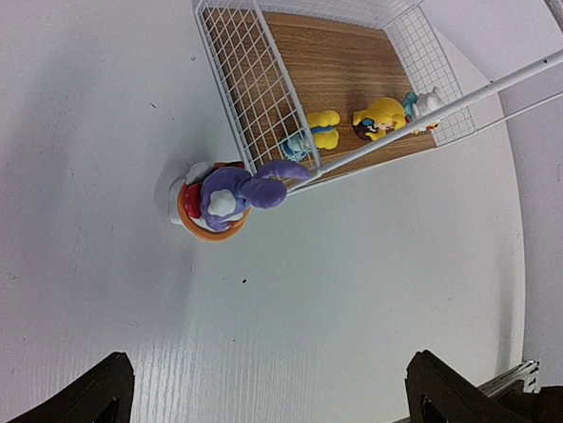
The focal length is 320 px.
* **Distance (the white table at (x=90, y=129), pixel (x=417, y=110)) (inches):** 13
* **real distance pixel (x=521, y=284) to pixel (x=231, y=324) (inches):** 26
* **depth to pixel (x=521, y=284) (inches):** 23
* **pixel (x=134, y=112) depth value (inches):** 9
